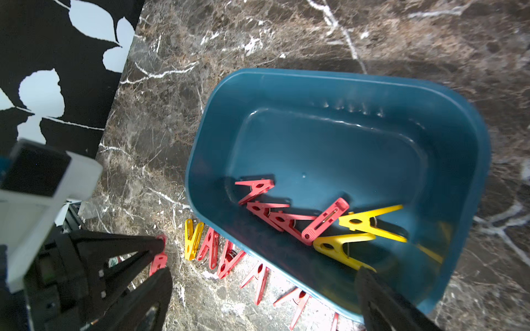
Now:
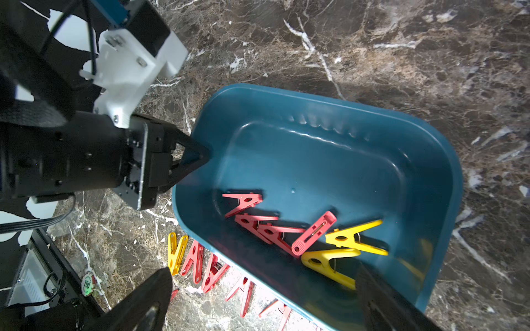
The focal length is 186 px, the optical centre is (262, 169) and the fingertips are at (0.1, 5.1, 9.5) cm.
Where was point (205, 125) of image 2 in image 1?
[212, 113]
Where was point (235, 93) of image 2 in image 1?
[242, 79]
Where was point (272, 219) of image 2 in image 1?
[283, 206]
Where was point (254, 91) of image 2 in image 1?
[263, 75]
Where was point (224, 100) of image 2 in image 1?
[230, 87]
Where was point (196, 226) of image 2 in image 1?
[210, 213]
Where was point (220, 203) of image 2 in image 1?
[233, 191]
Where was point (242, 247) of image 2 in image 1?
[254, 232]
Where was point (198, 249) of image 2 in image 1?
[213, 236]
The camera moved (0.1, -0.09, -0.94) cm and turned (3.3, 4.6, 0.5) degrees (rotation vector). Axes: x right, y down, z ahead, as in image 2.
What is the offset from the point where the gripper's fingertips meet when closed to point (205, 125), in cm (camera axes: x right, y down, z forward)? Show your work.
Match in image 1: (212, 113)
Lens distortion: small
Corrected for the turn = (212, 113) rotated by (-3.3, -4.6, -0.5) degrees = (196, 124)
Parallax in x = 196 - 205 = -9 px, too small to triangulate
Estimated depth ≈ 23.6 cm
Right of the camera ≈ -7.2 cm
Down from the camera ≈ -5.3 cm
From the fingertips = (right, down, depth) - fingertips = (-7.2, -5.3, 23.6) - (0.1, 5.1, 9.5) = (-7.3, -10.4, 14.1) cm
If I closed now, would that point be between the fingertips? no
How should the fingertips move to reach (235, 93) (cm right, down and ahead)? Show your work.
Match in image 1: (242, 79)
Lens distortion: small
Corrected for the turn = (242, 79) rotated by (-3.3, -4.6, -0.5) degrees = (227, 91)
Parallax in x = 227 - 235 = -8 px, too small to triangulate
Estimated depth ≈ 21.7 cm
Right of the camera ≈ -3.1 cm
Down from the camera ≈ -8.3 cm
From the fingertips = (right, down, depth) - fingertips = (-3.1, -8.3, 21.7) - (0.1, 5.1, 9.5) = (-3.2, -13.4, 12.2) cm
If I closed now, would that point be between the fingertips? no
